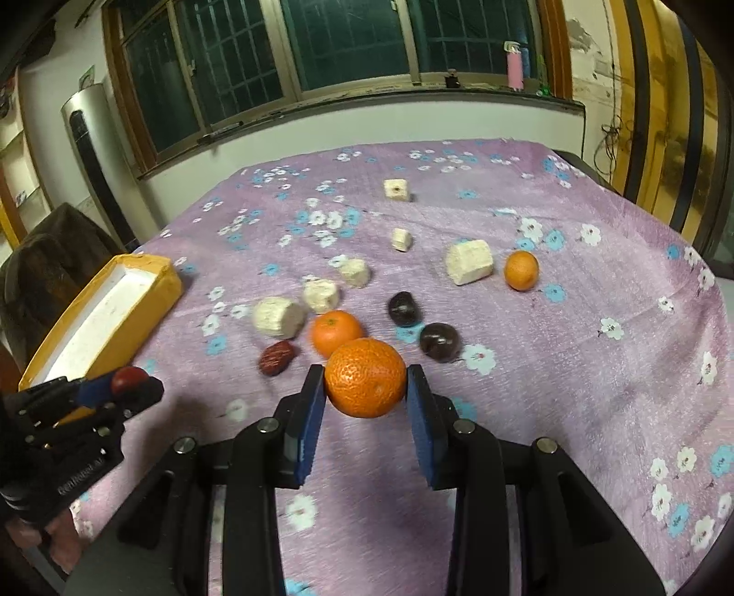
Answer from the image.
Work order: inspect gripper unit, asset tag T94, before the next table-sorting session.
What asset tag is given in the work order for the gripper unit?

The asset tag is T94.

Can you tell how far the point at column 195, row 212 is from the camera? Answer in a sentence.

From the look of it, the point at column 195, row 212 is 49.6 cm from the camera.

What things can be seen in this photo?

There are orange fruits, pale chunks, two dark shiny round items, a wrinkled reddish-brown item, a yellow-edged tray, a flowered tablecloth, black grippers, a window and a pink bottle.

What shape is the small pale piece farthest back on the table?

It is roughly a cube.

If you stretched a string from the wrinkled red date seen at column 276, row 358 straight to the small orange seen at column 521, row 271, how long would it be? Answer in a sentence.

The straight-line distance between the wrinkled red date seen at column 276, row 358 and the small orange seen at column 521, row 271 is 18.4 cm.

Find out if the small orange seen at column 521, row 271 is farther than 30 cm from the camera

no

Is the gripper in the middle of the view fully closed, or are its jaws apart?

Its jaws are apart, with a round object between them.

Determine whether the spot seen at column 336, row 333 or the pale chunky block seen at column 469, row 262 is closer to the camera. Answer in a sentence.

Between the spot seen at column 336, row 333 and the pale chunky block seen at column 469, row 262, the one closer to the camera is the spot seen at column 336, row 333.

